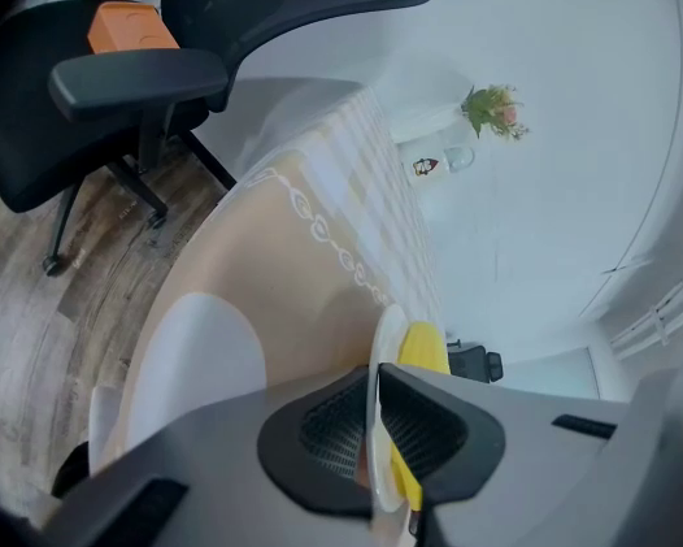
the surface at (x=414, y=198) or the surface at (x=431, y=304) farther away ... the surface at (x=414, y=198)
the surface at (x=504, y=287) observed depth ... 108 cm
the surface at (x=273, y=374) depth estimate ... 8 cm
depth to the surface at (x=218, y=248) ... 7 cm
